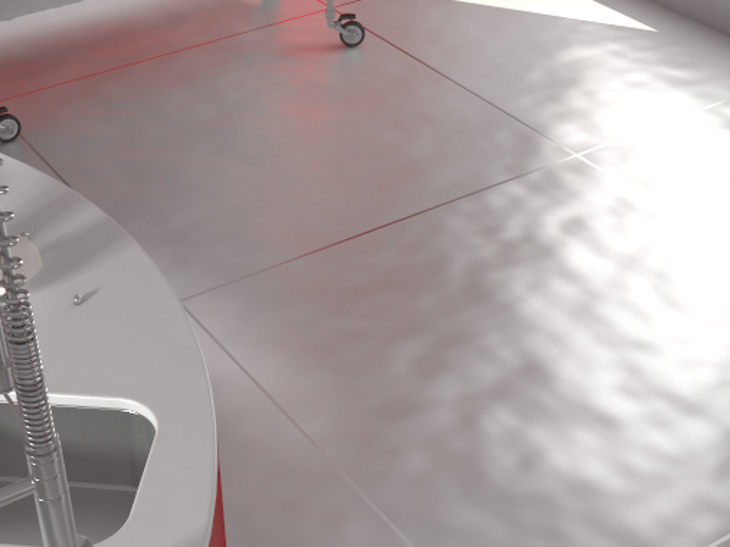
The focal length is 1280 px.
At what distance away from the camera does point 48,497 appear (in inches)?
56.0

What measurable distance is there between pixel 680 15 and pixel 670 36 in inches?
8.7

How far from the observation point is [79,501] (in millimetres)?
2005

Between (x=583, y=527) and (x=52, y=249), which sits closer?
(x=52, y=249)

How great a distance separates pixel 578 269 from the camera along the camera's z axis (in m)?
3.79

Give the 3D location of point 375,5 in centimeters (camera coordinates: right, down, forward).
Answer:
(4, -111, 539)

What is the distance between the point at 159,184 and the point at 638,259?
1541 millimetres

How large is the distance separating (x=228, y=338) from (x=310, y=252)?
48cm

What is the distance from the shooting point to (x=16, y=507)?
6.54 ft

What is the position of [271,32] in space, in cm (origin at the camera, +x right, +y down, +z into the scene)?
(-38, -97, 517)

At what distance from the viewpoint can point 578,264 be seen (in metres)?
3.81

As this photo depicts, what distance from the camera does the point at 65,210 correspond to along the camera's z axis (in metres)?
2.38

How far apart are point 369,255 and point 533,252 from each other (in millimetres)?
489

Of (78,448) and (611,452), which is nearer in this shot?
(78,448)

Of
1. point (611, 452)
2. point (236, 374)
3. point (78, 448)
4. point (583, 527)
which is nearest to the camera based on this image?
point (78, 448)

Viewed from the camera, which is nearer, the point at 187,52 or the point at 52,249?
the point at 52,249

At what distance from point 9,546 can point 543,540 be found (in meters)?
1.52

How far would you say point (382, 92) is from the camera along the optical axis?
473 cm

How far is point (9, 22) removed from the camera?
5.26 meters

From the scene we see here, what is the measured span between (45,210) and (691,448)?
1.69 meters

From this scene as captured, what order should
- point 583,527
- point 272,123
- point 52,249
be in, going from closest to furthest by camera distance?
point 52,249 < point 583,527 < point 272,123

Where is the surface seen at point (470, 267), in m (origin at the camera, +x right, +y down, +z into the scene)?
(0.31, -0.02, 3.80)

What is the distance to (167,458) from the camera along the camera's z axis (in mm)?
1823
